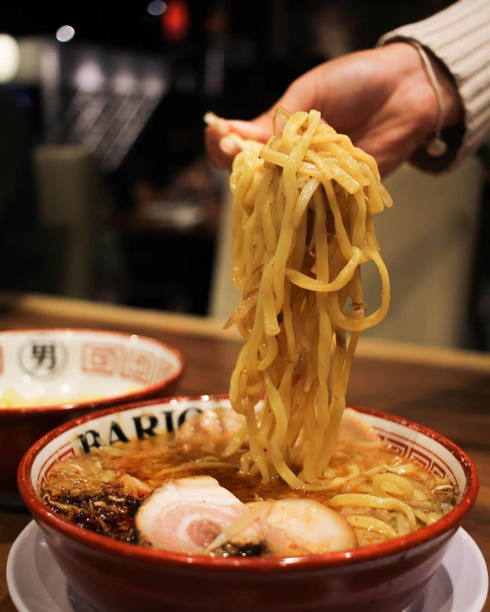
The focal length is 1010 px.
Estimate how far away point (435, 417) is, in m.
0.475
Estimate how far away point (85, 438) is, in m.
0.357
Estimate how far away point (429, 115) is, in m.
0.517
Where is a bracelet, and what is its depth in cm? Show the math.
Pixel: (435, 140)
Edges: (419, 43), (440, 156)
Apparent size = sqrt((440 - 419)^2 + (156 - 43)^2) = 115 px
True size: about 6.0 cm
Depth = focal length * true size / apparent size = 1010 * 6.0 / 115 = 52.7 cm
